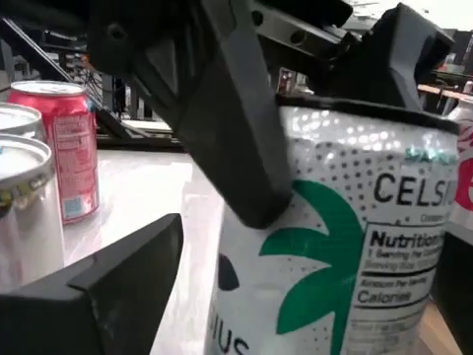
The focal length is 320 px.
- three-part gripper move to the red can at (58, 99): Left by 172 mm / up by 25 mm / forward by 163 mm.
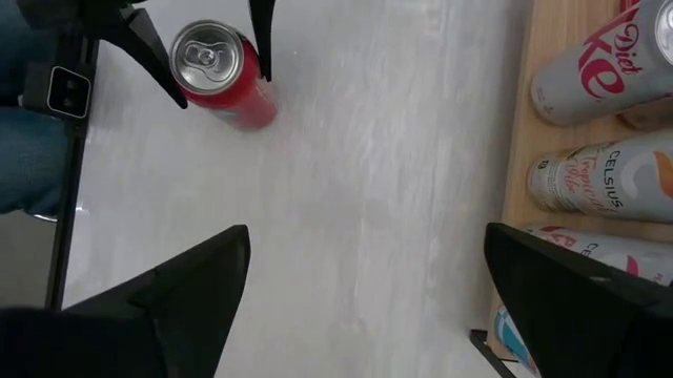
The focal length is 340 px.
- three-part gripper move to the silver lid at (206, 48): Left by 102 mm / up by 64 mm / forward by 163 mm.
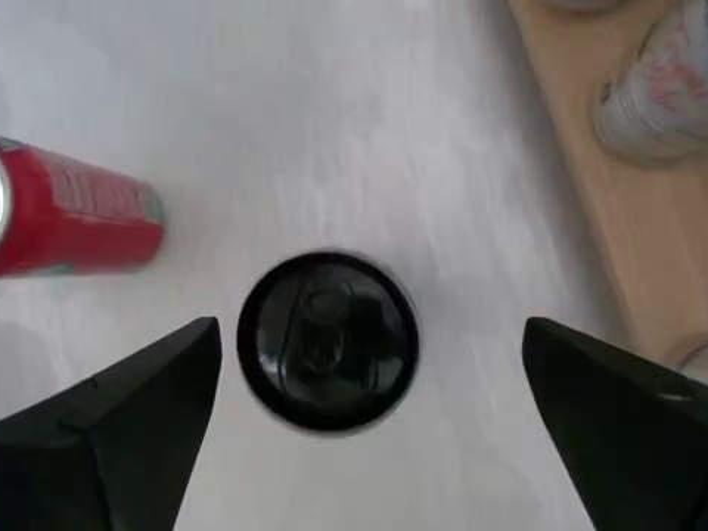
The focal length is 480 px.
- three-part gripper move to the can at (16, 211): Left by 141 mm / up by 8 mm / forward by 96 mm.
